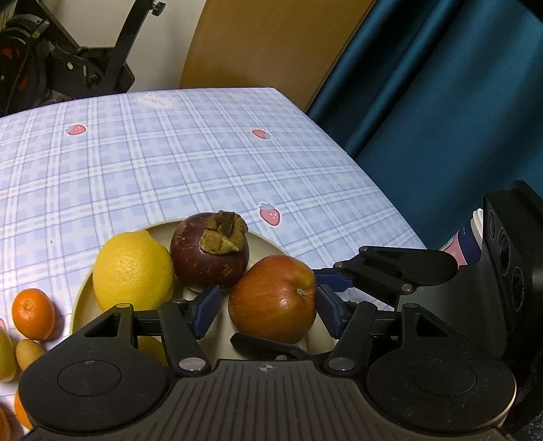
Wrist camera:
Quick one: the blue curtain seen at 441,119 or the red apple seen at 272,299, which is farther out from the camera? blue curtain
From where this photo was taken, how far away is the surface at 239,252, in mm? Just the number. 152
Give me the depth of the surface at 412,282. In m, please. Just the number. 0.133
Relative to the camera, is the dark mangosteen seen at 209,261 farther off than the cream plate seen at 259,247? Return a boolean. false
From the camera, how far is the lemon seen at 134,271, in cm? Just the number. 11.7
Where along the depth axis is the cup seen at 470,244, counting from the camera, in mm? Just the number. 216
